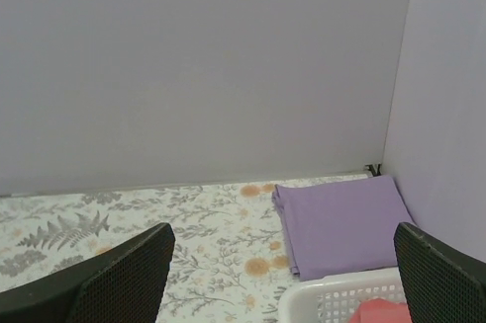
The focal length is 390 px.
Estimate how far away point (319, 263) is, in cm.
62.8
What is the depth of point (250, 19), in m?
0.659
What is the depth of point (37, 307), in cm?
7.1
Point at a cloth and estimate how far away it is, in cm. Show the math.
Location: (340, 225)
Endpoints: (284, 234), (408, 214)
Apparent size = √((408 − 284)² + (234 − 214)²) = 126 px
True size ≈ 23.1 cm
Distance = focal length × true size / apparent size = 390 × 23.1 / 126 = 71.5 cm
